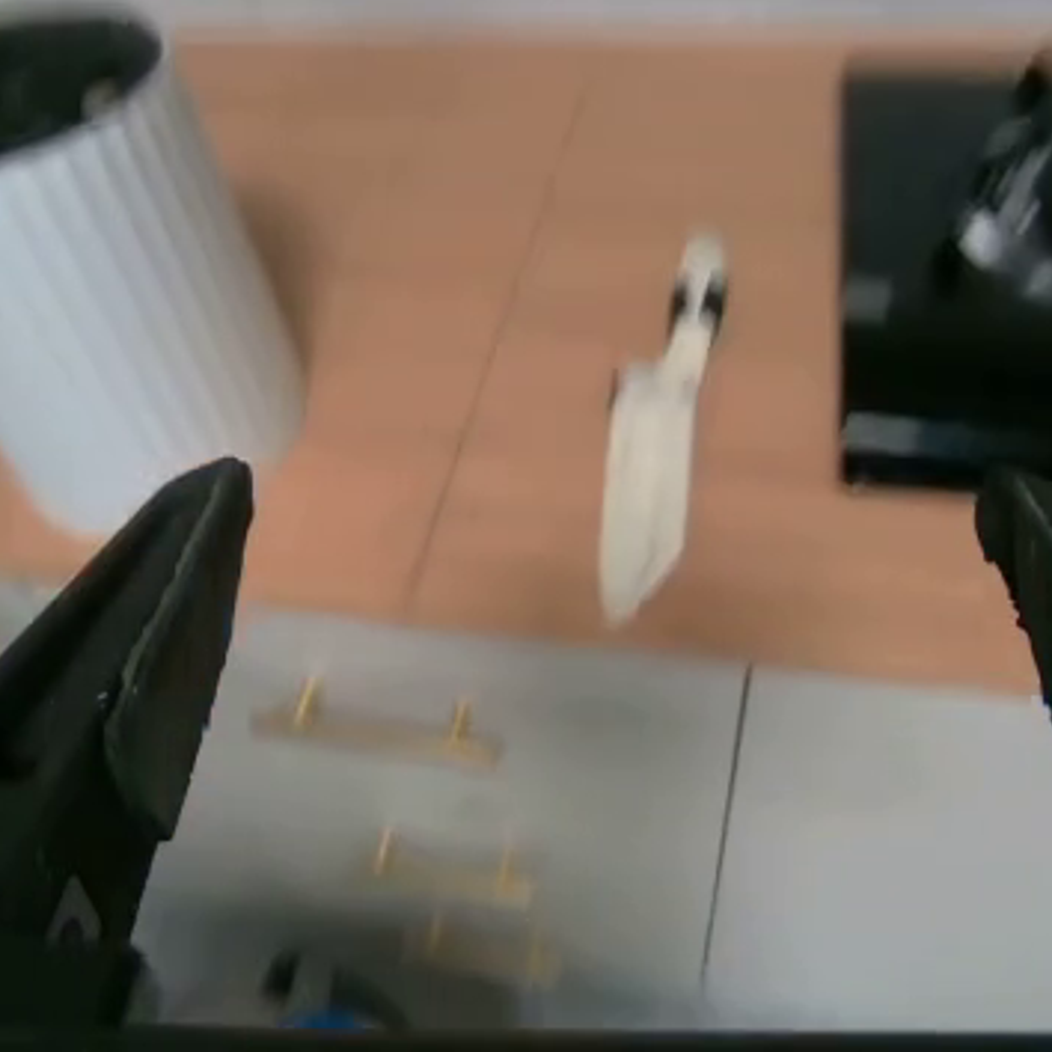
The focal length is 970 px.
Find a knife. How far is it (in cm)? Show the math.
Position in the image: (652, 444)
Opposite edges: (607, 421), (695, 436)
Size in the image = sqrt((695 - 607)**2 + (436 - 421)**2) = 89 px
Real size ~ 4.2 cm
Distance = focal length * real size / size in the image = 970 * 4.2 / 89 = 45.8 cm
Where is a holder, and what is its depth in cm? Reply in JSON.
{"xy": [52, 251], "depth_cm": 37.1}
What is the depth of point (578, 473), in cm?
45.4
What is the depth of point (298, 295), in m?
0.55
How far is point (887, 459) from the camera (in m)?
0.44
